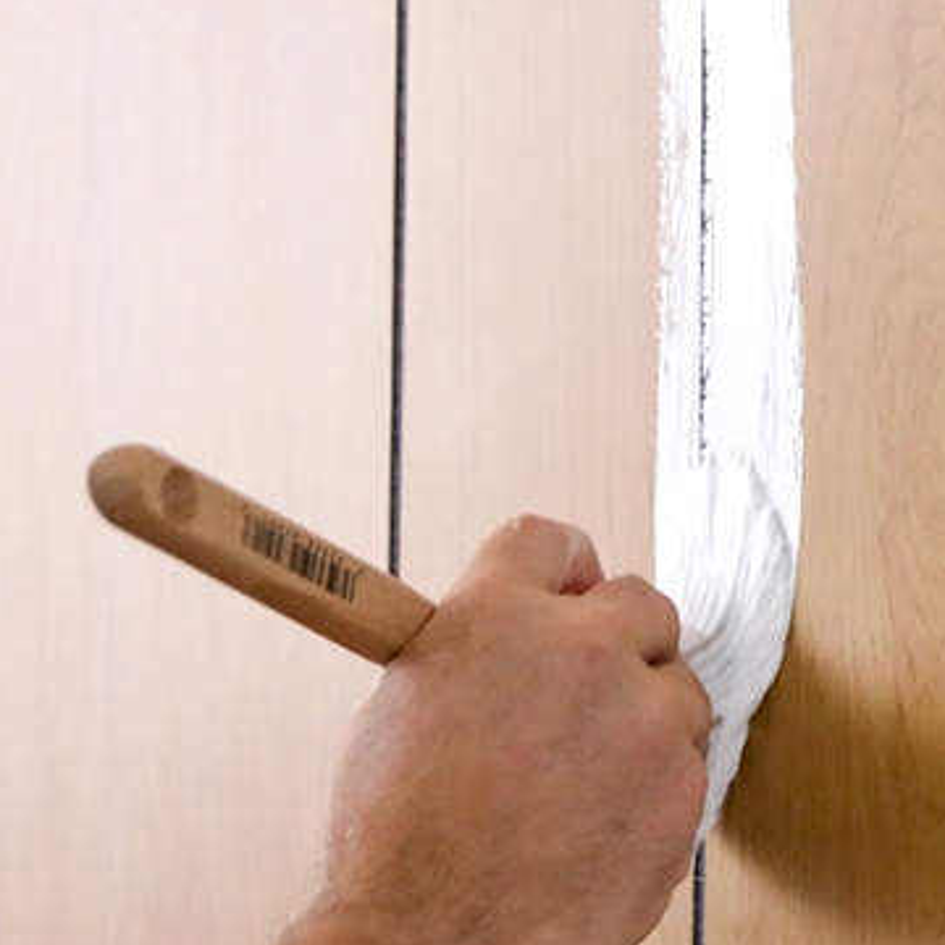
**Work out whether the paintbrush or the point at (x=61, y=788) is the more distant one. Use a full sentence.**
Of the paintbrush and the point at (x=61, y=788), the camera is farther from the point at (x=61, y=788).

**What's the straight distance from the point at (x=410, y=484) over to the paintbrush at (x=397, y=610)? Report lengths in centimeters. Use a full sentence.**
The point at (x=410, y=484) and the paintbrush at (x=397, y=610) sit about 21.5 cm from each other.

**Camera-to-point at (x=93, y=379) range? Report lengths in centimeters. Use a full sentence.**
Seen from the camera, the point at (x=93, y=379) lies at a depth of 114.1 cm.

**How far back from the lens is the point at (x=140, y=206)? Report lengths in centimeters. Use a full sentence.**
Looking through the camera, the point at (x=140, y=206) is about 112.7 cm away.

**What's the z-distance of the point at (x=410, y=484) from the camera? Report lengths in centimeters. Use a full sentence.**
The distance from the camera to the point at (x=410, y=484) is 105.6 cm.

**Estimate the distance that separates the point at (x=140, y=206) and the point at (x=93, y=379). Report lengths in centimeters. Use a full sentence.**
The point at (x=140, y=206) and the point at (x=93, y=379) are 6.4 cm apart.

